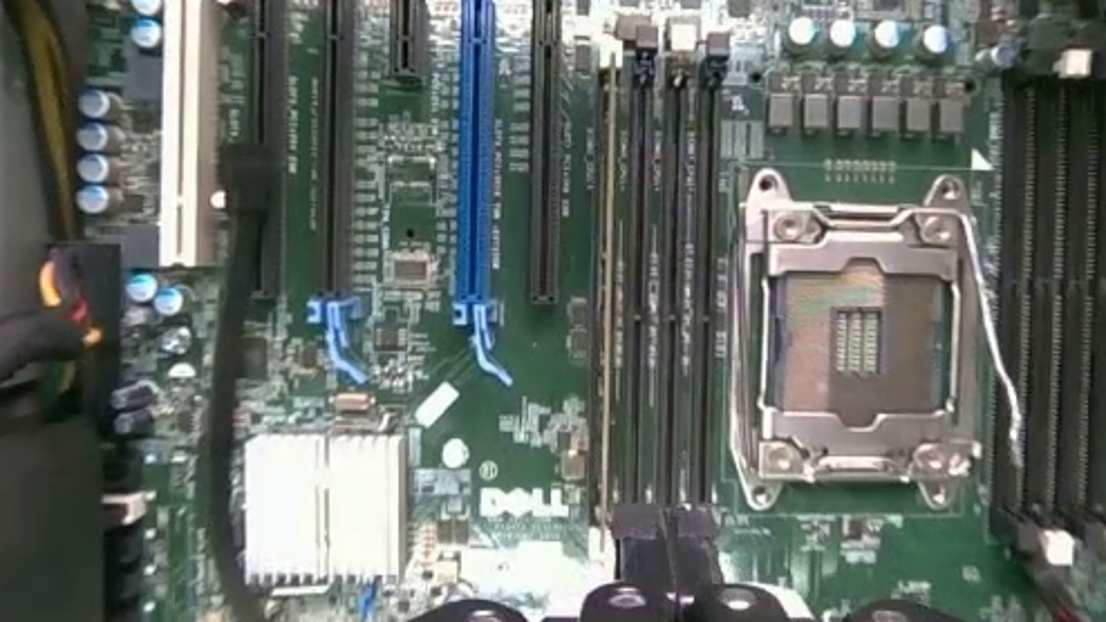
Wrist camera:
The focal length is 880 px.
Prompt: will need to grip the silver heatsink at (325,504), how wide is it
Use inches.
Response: Maybe 2 inches.

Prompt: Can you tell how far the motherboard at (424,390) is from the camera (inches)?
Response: 10 inches or so.

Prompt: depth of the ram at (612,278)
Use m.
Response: Depth: 0.27 meters.

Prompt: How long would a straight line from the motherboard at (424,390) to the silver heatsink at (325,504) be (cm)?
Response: Best guess: 4 centimeters.

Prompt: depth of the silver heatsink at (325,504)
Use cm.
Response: 26 centimeters, roughly.

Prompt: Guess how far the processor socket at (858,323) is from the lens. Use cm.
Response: Around 27 centimeters.

